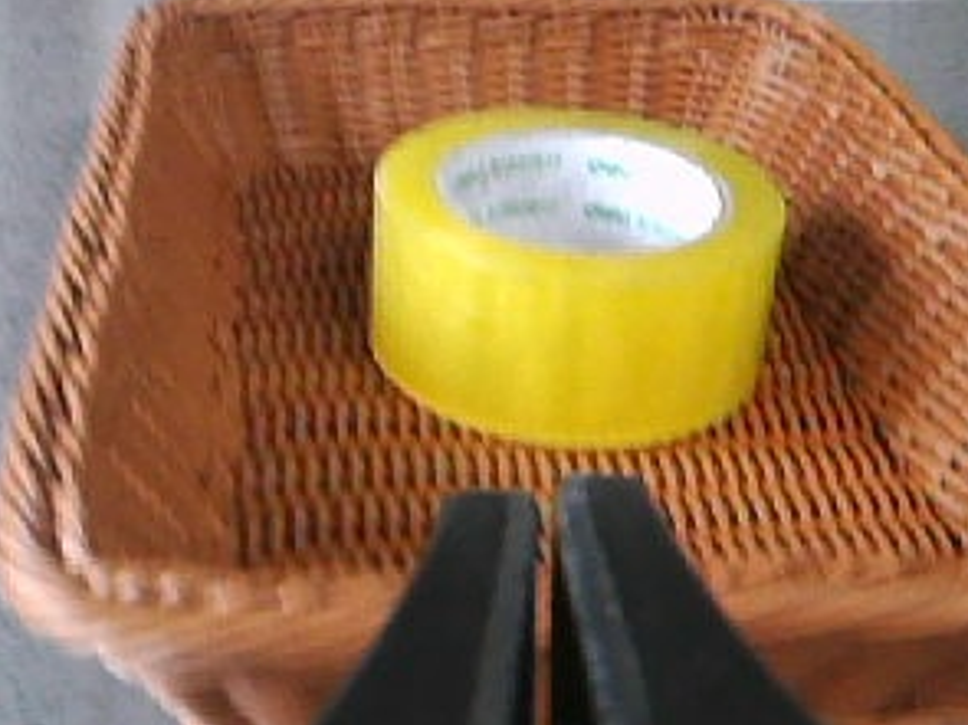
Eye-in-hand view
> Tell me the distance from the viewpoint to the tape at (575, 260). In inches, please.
~15.6 in
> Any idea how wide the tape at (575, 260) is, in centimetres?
~10.4 cm
